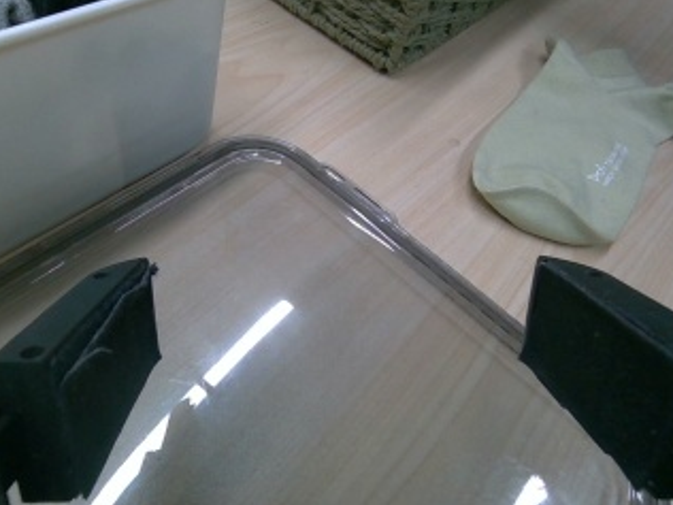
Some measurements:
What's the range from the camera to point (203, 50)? Somewhere near 0.149 m.
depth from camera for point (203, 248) Depth: 0.166 m.
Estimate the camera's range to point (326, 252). 0.178 m, roughly.
